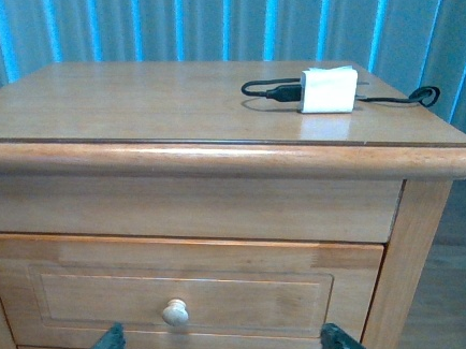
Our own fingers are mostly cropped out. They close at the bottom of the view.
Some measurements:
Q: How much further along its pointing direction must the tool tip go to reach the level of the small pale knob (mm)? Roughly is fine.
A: 248 mm
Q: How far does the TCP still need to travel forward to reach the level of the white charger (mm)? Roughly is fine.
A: 329 mm
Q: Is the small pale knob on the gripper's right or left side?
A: left
